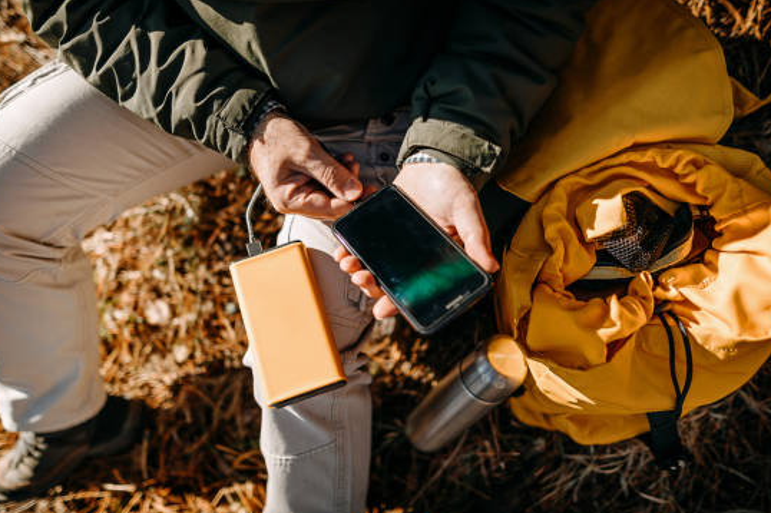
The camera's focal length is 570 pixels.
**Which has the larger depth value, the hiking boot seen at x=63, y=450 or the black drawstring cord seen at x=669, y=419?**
The more distant is the hiking boot.

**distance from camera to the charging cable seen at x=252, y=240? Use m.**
Approximately 0.585 meters.

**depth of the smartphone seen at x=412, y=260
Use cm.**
About 51.9 centimeters from the camera.

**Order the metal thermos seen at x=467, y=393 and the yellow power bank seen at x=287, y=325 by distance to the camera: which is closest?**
The yellow power bank is the nearer one.

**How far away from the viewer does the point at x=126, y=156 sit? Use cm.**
About 61.5 centimeters from the camera.

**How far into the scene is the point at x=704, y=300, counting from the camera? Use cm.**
The depth is 56.3 centimeters.

